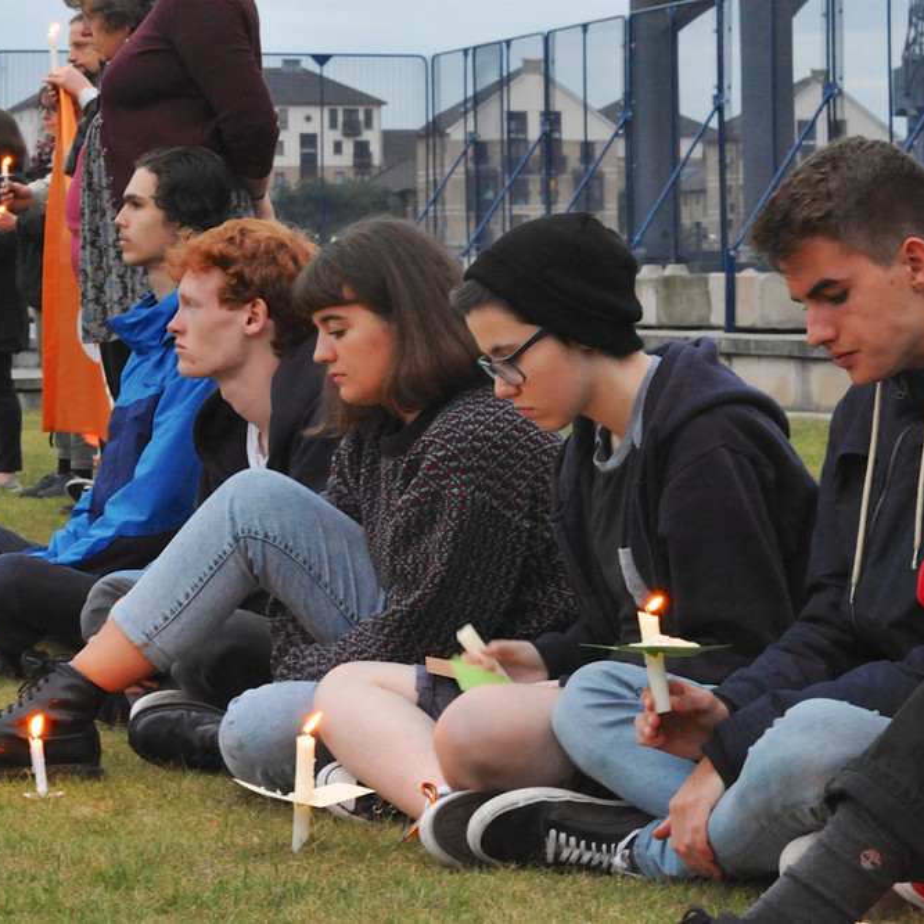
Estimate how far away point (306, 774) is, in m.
6.508
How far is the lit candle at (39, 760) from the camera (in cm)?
769.1
